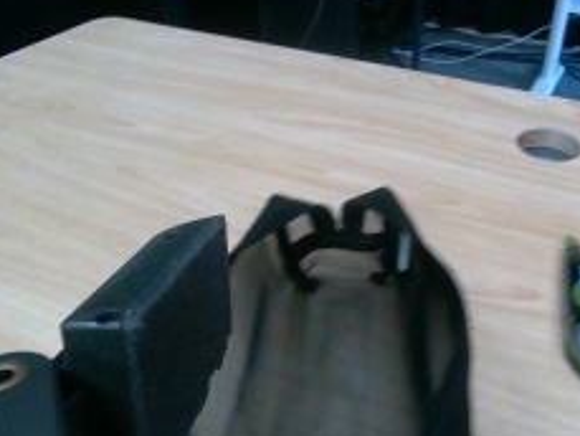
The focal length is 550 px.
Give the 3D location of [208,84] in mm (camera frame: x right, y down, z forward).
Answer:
(-74, -125, 534)

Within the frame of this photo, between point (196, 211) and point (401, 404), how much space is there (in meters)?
0.20

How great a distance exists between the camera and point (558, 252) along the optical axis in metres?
0.31

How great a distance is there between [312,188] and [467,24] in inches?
79.66

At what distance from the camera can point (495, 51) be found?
2.02m

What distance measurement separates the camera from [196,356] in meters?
0.09

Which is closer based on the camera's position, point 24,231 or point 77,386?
point 77,386

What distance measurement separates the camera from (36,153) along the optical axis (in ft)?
1.49

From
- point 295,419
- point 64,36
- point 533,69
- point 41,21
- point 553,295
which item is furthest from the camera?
point 533,69

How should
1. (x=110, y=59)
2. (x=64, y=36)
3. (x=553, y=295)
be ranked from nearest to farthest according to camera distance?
1. (x=553, y=295)
2. (x=110, y=59)
3. (x=64, y=36)

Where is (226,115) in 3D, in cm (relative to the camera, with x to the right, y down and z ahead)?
(-5.2, -8.7, 48.2)

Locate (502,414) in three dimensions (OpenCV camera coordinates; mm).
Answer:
(95, 88, 233)

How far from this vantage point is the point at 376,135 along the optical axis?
1.423 feet

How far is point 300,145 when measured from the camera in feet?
1.42

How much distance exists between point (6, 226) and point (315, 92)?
265 millimetres

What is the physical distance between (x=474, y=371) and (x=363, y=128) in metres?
0.24

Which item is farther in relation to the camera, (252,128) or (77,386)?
(252,128)

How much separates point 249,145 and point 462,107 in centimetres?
18.4

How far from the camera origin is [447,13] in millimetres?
2151

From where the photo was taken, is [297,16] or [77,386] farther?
[297,16]

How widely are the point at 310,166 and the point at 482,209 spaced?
12.9 cm

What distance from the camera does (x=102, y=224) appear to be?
374 millimetres

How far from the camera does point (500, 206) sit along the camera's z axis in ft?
1.14
